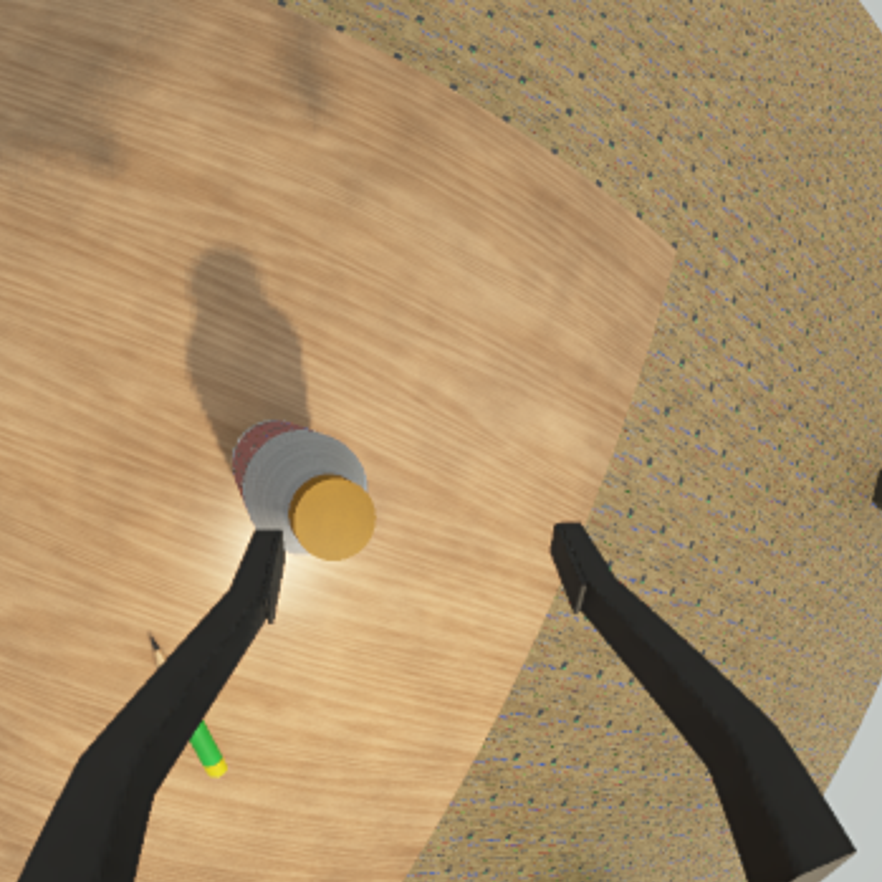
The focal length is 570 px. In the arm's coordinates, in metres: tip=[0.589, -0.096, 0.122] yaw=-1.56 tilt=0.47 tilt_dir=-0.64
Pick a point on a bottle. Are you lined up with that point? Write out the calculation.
Bottle: at (319, 506)
Going straight down, the gripper lands at: (351, 495)
Offset right in the picture: about -0.011 m
Offset up in the picture: about -0.003 m
Picture right, in the arm's axes = (cos(yaw), sin(yaw)) = (cos(-1.56), sin(-1.56)) = (0.011, -1.000)
Picture up, in the arm's axes = (-sin(yaw), cos(yaw)) = (1.000, 0.011)
Move = offset right * picture right + offset up * picture up = -0.011 * (0.011, -1.000) + (-0.003) * (1.000, 0.011) = (-0.003, 0.011) m
Target = tip + move = (0.589, -0.096) + (-0.003, 0.011) = (0.586, -0.085) m
Length of the move = sqrt((-0.003)^2 + 0.011^2) = 0.011 m
Lined up (within 0.02 m)? 0.011 < 0.02, so yes
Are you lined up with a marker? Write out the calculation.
Marker: at (203, 736)
Going straight down, the gripper lands at: (351, 495)
Offset right in the picture: about -0.073 m
Offset up in the picture: about -0.195 m
Picture right, in the arm's axes = (cos(yaw), sin(yaw)) = (cos(-1.56), sin(-1.56)) = (0.011, -1.000)
Picture up, in the arm's axes = (-sin(yaw), cos(yaw)) = (1.000, 0.011)
Move = offset right * picture right + offset up * picture up = -0.073 * (0.011, -1.000) + (-0.195) * (1.000, 0.011) = (-0.196, 0.071) m
Target = tip + move = (0.589, -0.096) + (-0.196, 0.071) = (0.393, -0.025) m
Length of the move = sqrt((-0.196)^2 + 0.071^2) = 0.208 m
Lined up (within 0.02 m)? 0.208 >= 0.02, so no
